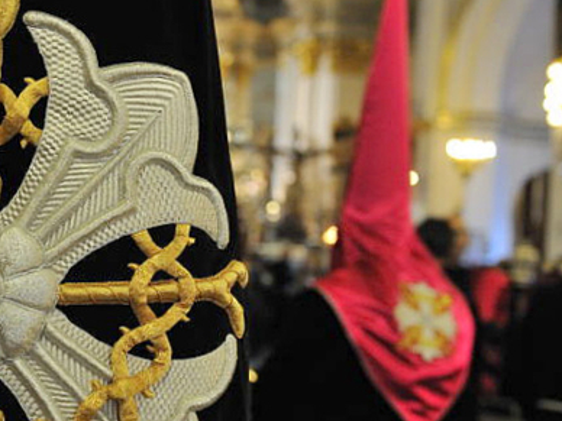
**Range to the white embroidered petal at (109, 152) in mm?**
About 859 millimeters

